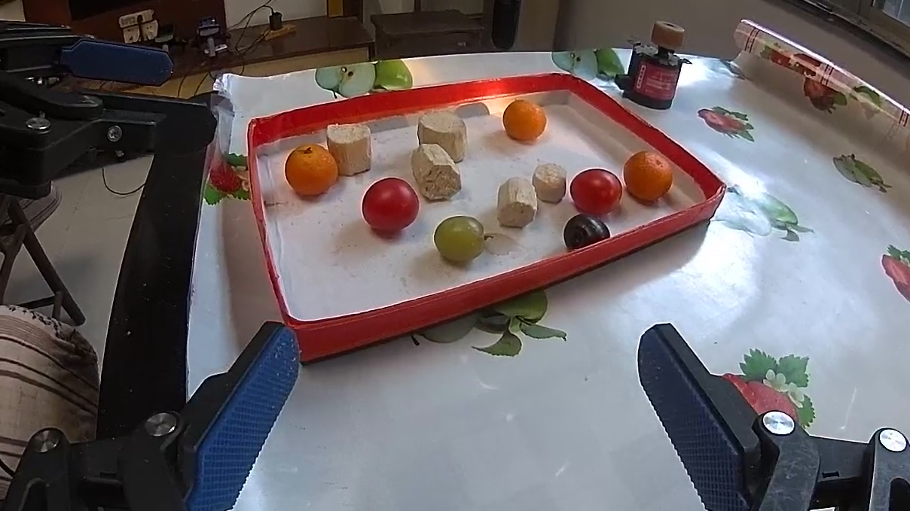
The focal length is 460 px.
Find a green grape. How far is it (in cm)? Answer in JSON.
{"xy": [459, 239], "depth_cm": 24.9}
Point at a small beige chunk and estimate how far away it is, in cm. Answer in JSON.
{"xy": [435, 171], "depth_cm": 29.3}
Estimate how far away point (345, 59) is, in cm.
177.4
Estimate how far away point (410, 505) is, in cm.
15.2
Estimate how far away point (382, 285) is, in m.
0.24
